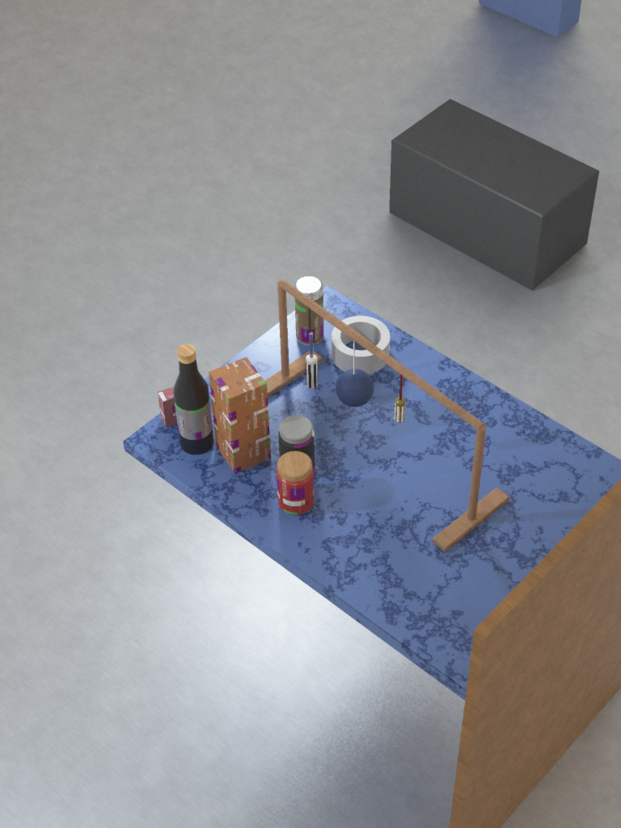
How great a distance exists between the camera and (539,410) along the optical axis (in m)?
3.36

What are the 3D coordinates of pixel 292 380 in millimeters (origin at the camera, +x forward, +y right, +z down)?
(2552, -34, -62)

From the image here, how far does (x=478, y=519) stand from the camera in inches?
91.11

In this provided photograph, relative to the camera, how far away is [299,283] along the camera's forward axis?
8.326ft

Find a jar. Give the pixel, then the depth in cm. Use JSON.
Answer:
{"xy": [295, 483], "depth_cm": 227.8}

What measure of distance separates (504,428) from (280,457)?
433 mm

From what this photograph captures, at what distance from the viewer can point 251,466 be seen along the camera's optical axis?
2.42 meters

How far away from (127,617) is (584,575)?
115.5 cm

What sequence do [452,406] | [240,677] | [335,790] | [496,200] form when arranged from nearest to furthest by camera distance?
[452,406] < [335,790] < [240,677] < [496,200]

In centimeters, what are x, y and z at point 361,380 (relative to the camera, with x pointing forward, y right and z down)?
(235.9, 8.8, -5.7)

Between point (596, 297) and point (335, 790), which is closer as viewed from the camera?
point (335, 790)

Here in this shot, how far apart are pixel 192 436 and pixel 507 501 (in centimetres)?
55.4

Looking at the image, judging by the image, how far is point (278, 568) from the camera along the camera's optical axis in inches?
120.23

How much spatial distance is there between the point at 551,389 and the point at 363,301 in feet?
1.84

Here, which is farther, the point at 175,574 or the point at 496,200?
the point at 496,200

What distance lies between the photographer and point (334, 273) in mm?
3709

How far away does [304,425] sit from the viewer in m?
2.33

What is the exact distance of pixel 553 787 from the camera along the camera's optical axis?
268.8cm

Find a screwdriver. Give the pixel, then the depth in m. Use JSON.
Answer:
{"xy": [399, 405], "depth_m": 2.294}
